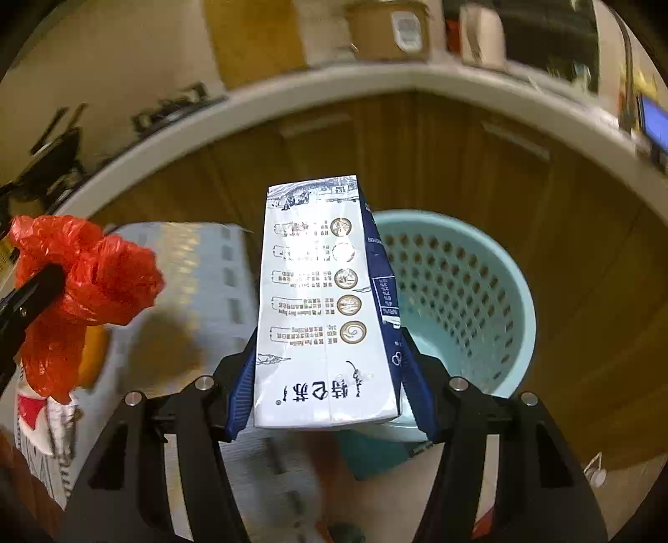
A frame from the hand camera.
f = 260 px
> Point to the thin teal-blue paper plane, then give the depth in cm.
I can't tell, because I don't see any thin teal-blue paper plane.
> How far is it from the spot at 159,364 over to the light blue perforated waste basket at 459,293?
37 cm
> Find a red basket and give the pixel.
The camera can't see the red basket from here.
